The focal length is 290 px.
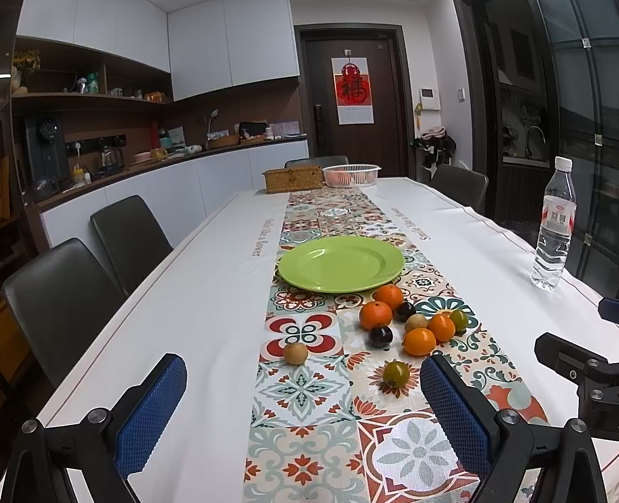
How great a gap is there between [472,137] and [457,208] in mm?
1445

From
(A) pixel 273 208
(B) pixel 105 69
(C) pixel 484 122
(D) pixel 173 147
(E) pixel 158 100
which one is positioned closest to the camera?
(A) pixel 273 208

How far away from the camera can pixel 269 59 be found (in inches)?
70.10

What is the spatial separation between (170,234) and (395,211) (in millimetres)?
1318

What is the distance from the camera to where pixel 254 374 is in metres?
0.288

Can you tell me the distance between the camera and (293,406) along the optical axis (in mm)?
244

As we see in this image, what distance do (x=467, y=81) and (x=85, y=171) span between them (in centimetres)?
262.4

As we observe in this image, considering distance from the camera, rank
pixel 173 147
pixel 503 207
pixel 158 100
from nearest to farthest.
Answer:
pixel 158 100 < pixel 503 207 < pixel 173 147

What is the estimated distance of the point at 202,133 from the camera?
2.220 meters

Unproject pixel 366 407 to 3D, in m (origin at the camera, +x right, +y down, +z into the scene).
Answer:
(0.054, 0.144, 0.233)

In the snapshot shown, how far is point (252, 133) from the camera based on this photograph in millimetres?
2179

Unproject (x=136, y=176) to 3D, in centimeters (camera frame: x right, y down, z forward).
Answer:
(-88.0, -40.5, 123.7)

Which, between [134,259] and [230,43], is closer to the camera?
[134,259]

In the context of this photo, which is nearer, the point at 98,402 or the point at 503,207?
the point at 98,402

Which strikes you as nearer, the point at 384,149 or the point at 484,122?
the point at 484,122

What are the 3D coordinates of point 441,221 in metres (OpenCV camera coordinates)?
(0.353, -0.085, 0.701)

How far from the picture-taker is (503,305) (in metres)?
0.345

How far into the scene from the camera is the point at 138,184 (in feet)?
4.087

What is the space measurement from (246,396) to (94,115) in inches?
76.58

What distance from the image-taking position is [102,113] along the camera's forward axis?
1350mm

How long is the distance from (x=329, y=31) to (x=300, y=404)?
2.769 metres

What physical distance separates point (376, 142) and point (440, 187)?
5.433 ft

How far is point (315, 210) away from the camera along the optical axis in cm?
88.5
